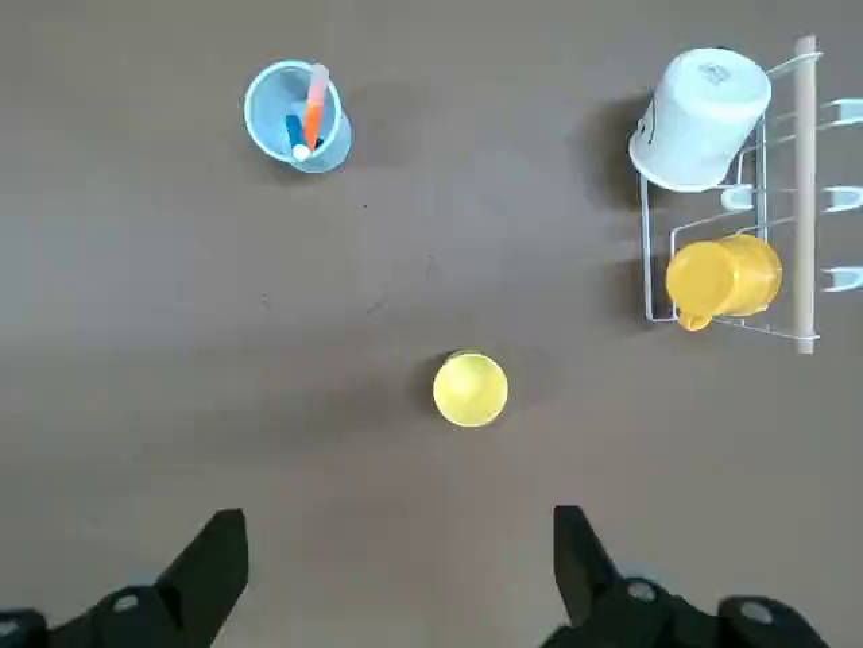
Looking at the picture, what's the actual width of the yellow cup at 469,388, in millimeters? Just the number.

77

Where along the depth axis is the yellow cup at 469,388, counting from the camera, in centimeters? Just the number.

54.3

